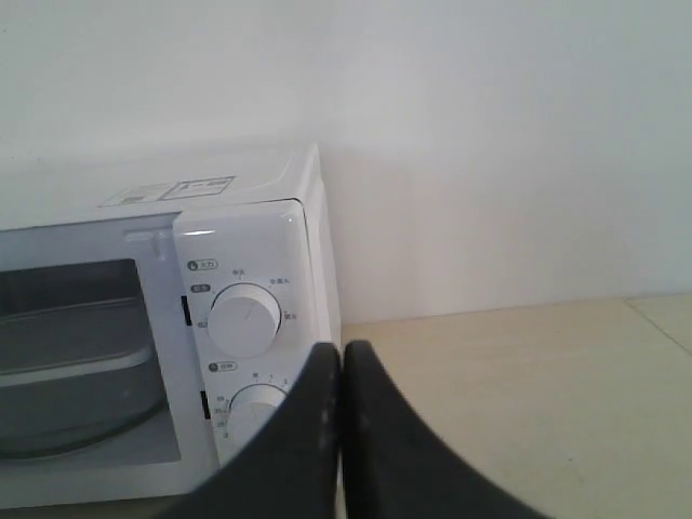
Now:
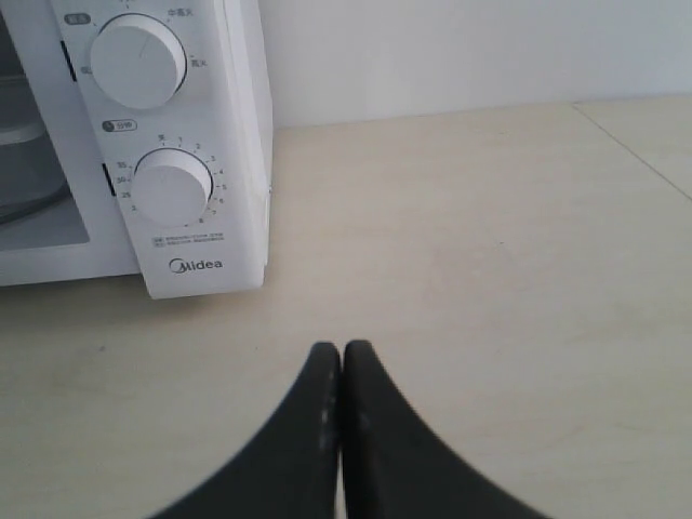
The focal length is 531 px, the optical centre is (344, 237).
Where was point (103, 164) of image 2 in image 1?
[202, 392]
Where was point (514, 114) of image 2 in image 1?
[567, 308]
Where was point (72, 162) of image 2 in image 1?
[178, 393]
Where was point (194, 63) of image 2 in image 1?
[286, 316]
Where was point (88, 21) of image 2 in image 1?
[208, 289]
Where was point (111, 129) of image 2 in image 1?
[216, 369]
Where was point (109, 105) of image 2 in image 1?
[218, 353]
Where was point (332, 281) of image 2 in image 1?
hidden
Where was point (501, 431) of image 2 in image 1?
out of view
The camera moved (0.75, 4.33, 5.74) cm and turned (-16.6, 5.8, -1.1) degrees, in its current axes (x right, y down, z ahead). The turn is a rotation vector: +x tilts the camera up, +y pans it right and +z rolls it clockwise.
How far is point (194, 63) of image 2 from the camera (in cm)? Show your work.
In image 1: (286, 316)
Lens distortion: small
Without the rotation = (286, 316) rotated by (16.6, -5.8, 1.1) degrees = (230, 159)
Disparity in y = 159 - 63 = 96 px
Pixels from centre = 159 - 237 = -78 px
Depth = (focal length × move down - pixels from centre × move ahead) / disparity = (531 × 4.33 - (-78) × 5.74) / 96 = (2299.23 - (-447.72)) / 96 = 2746.95 / 96 = 28.6 cm
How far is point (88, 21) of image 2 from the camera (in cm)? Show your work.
In image 1: (208, 289)
Lens distortion: small
Without the rotation = (208, 289) rotated by (16.6, -5.8, 1.1) degrees = (147, 129)
Disparity in y = 129 - 21 = 108 px
Pixels from centre = 129 - 237 = -108 px
Depth = (focal length × move down - pixels from centre × move ahead) / disparity = (531 × 4.33 - (-108) × 5.74) / 108 = (2299.23 - (-619.92)) / 108 = 2919.15 / 108 = 27.0 cm
